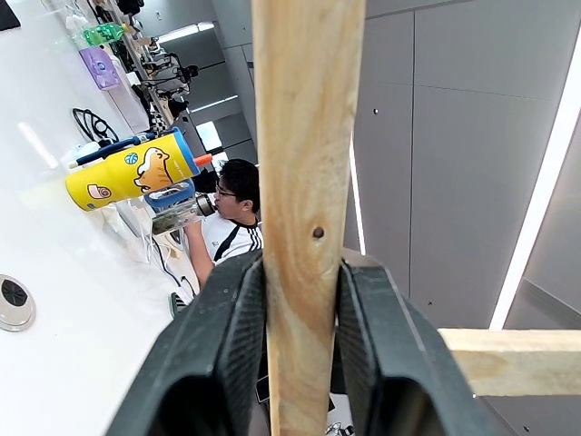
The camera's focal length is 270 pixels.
Tell me which of the surface at (90, 140) and the bar at (304, 181) is more distant from the lens.
A: the bar at (304, 181)
B: the surface at (90, 140)
B: the surface at (90, 140)

What's the camera depth reading for the surface at (46, 284)?
A: 15.1 centimeters
B: 32.3 centimeters
B: 32.3 centimeters

For this image, determine the depth of the surface at (93, 263).
A: 74.4 centimeters
B: 43.9 centimeters
B: 43.9 centimeters

what is distance of the surface at (96, 206) to the camera
A: 232.9 centimeters
B: 503.7 centimeters
C: 49.8 centimeters
D: 107.7 centimeters
C: 49.8 centimeters

